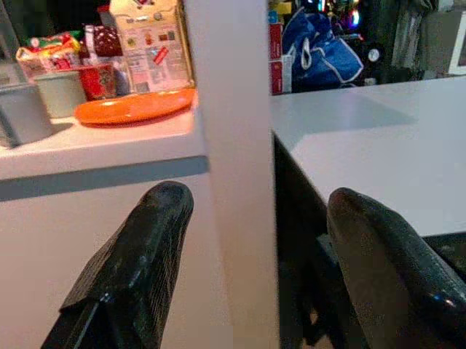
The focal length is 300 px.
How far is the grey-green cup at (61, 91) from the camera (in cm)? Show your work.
True size ≈ 8.0 cm
Edges: (55, 73), (70, 115)
Size in pixels = sqrt((70 - 55)^2 + (115 - 73)^2) = 45 px
Distance = focal length * true size / size in pixels = 300 * 8.0 / 45 = 53.3 cm
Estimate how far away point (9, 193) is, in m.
0.420
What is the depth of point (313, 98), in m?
0.822
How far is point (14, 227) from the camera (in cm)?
44.9
